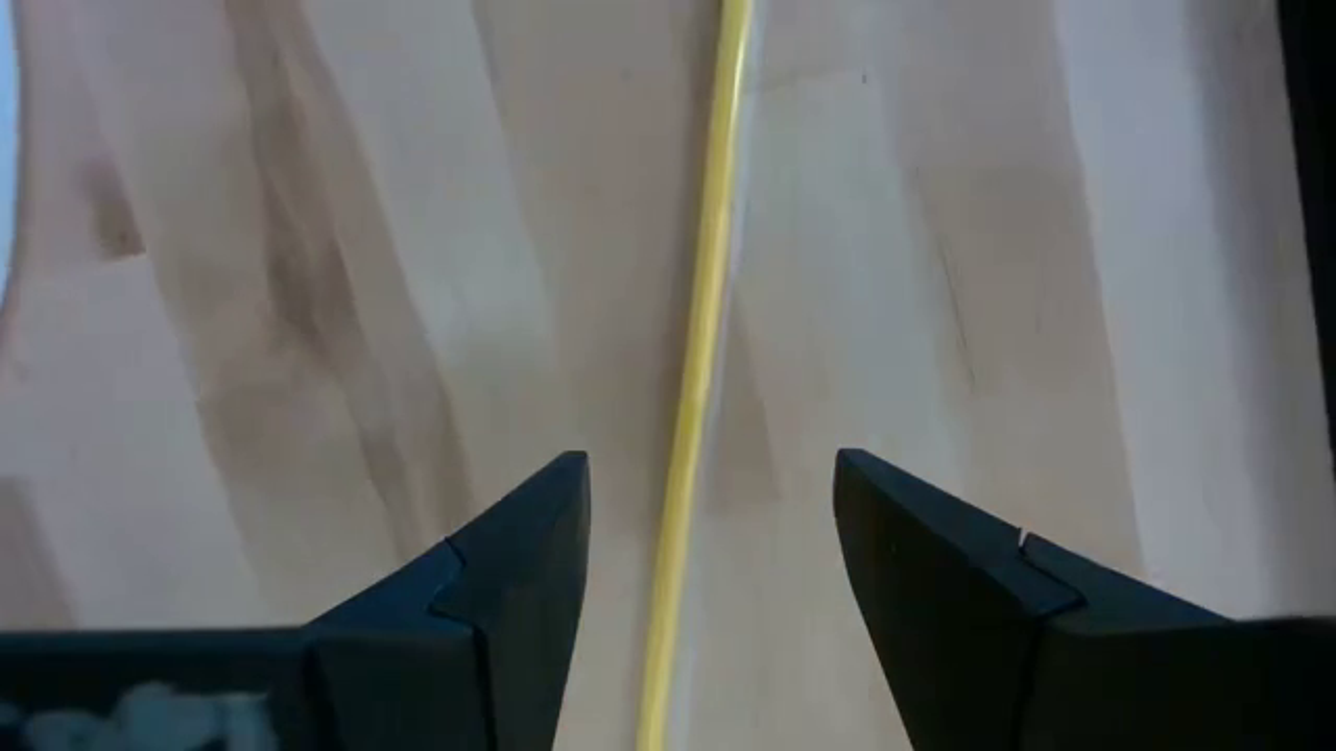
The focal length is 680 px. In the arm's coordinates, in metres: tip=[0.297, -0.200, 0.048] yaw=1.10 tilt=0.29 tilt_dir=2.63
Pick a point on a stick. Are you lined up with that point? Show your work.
Stick: pixel (702, 332)
Going straight down, the gripper lands at: (705, 433)
Error right in the image ~ -0.001 m
Error up in the image ~ 0.024 m
Image right, in the arm's axes = (cos(yaw), sin(yaw)) = (cos(1.10), sin(1.10)) = (0.454, 0.891)
Image up, in the arm's axes = (-sin(yaw), cos(yaw)) = (-0.891, 0.454)
Move = error right * image right + error up * image up = -0.001 * (0.454, 0.891) + 0.024 * (-0.891, 0.454) = (-0.022, 0.010) m
Goal = tip + move = (0.297, -0.200) + (-0.022, 0.010) = (0.275, -0.190) m
Distance to move = sqrt((-0.022)**2 + 0.010**2) = 0.024 m
Lined up (within 0.02 m)? 0.024 >= 0.02, so no
